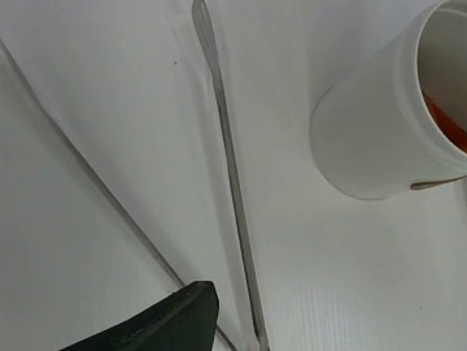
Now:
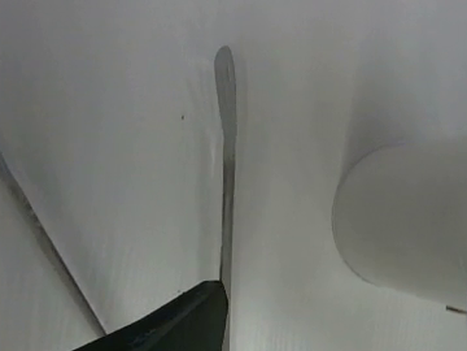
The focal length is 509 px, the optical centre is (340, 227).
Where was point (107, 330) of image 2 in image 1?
[146, 239]
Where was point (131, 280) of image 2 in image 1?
[158, 195]
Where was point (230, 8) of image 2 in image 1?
out of view
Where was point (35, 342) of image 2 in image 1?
[91, 253]
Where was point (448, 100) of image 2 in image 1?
[397, 19]
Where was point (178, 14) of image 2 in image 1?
out of view
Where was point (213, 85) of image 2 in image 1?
[194, 31]
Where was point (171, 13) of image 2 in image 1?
out of view
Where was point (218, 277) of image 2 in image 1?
[230, 187]
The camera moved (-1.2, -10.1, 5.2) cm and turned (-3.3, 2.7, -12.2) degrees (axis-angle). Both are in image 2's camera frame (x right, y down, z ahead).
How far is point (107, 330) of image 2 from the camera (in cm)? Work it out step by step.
Same point in image 1: (146, 239)
Lens distortion: small
With the camera's turn undone = (146, 239) rotated by (3.3, -2.7, 12.2) degrees = (123, 165)
Shift in y = 165 - 330 = -165 px
Pixels from centre = 165 - 227 = -62 px
Depth = (focal length * move down - pixels from centre * move ahead) / shift = (509 * (-10.1) - (-62) * 5.2) / (-165) = (-5140.9 - (-322.4)) / (-165) = -4818.5 / (-165) = 29.2 cm
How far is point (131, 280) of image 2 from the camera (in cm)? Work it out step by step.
Same point in image 1: (158, 195)
Lens distortion: small
With the camera's turn undone = (158, 195) rotated by (3.3, -2.7, 12.2) degrees = (144, 123)
Shift in y = 123 - 280 = -157 px
Pixels from centre = 123 - 227 = -104 px
Depth = (focal length * move down - pixels from centre * move ahead) / shift = (509 * (-10.1) - (-104) * 5.2) / (-157) = (-5140.9 - (-540.8)) / (-157) = -4600.1 / (-157) = 29.3 cm
